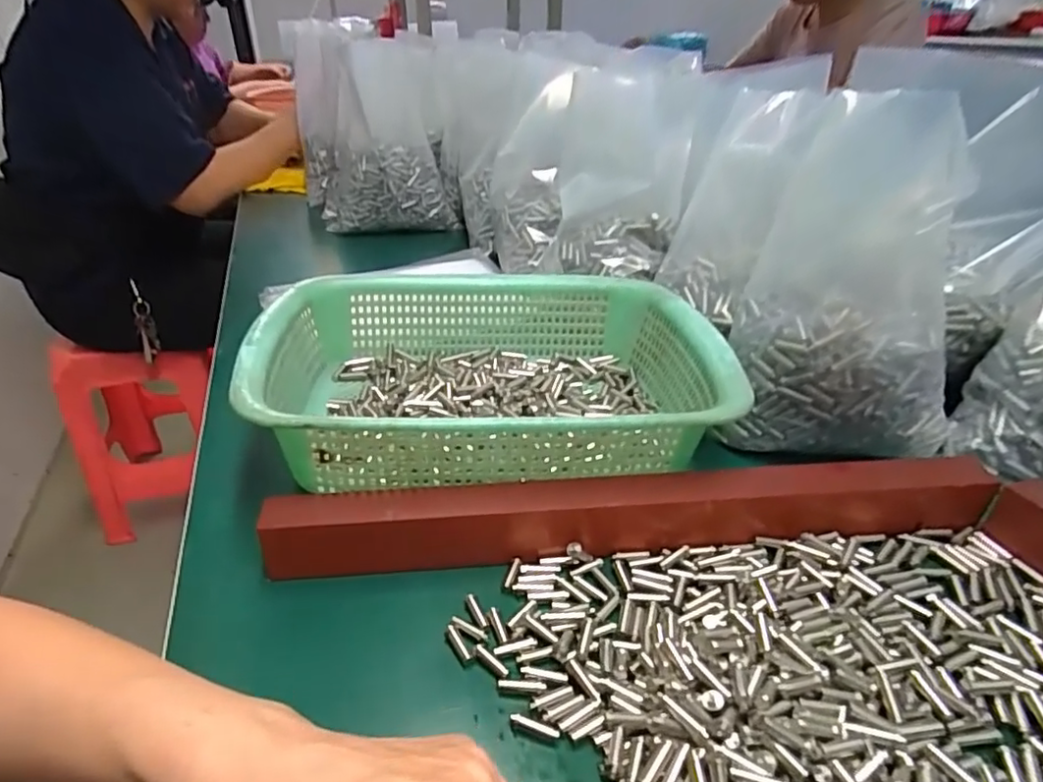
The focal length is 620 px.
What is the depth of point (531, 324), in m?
0.387
